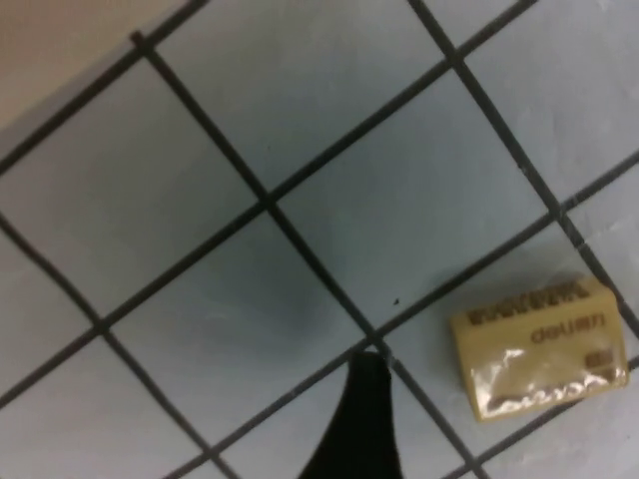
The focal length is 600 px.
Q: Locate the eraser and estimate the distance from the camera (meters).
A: 539,347, 0.160 m
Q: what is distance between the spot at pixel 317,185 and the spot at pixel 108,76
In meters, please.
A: 0.060 m.
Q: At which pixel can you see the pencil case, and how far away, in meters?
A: Not visible.
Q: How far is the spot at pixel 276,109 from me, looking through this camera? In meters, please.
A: 0.160 m.
